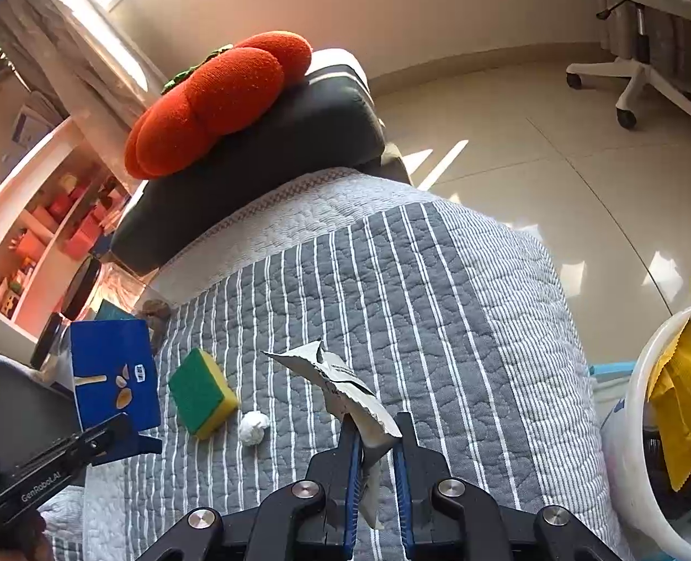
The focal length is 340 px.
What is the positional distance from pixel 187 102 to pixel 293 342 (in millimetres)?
365

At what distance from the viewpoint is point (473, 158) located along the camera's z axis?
82.2 centimetres

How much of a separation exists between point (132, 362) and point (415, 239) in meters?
0.282

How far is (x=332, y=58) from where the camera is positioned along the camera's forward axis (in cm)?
64.8

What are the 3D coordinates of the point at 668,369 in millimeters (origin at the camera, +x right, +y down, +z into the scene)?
(202, 46, 136)

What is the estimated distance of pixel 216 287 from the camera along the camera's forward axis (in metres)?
0.437

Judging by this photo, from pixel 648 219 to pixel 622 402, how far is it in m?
0.571

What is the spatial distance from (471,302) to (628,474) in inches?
7.32

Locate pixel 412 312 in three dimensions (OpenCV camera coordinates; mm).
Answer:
(58, 28, 294)

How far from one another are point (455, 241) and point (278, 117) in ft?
1.074

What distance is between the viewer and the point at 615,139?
2.202 feet

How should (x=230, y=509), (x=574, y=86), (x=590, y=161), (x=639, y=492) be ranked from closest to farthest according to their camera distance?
1. (x=639, y=492)
2. (x=230, y=509)
3. (x=590, y=161)
4. (x=574, y=86)

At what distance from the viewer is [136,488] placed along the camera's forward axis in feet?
1.035

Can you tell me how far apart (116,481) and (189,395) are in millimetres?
221

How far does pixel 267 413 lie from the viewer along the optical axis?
0.299 metres

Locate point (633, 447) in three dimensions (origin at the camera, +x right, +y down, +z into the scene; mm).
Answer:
(165, 89, 124)

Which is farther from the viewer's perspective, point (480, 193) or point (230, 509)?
point (480, 193)

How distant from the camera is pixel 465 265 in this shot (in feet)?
0.971

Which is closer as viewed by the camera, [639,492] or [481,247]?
[639,492]

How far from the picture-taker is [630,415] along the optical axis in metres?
0.137

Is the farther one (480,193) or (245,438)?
(480,193)

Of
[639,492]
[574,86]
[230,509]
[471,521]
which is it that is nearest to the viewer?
[471,521]

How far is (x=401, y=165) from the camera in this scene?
0.541 metres
